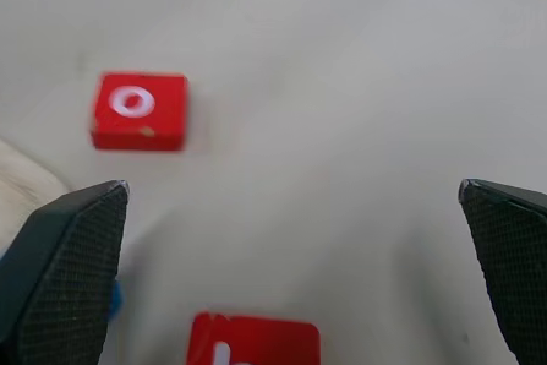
Input: I'd like to know the width of the red block @ column 138, row 108. Give it in cm. A rough figure will do.
Output: A gripper closing on the red block @ column 138, row 108 needs an opening of about 3 centimetres.
Input: Please report the distance between the lens and the red block @ column 138, row 108. Give it in cm. A rough figure will do.
Output: The camera depth at the red block @ column 138, row 108 is 16 centimetres.
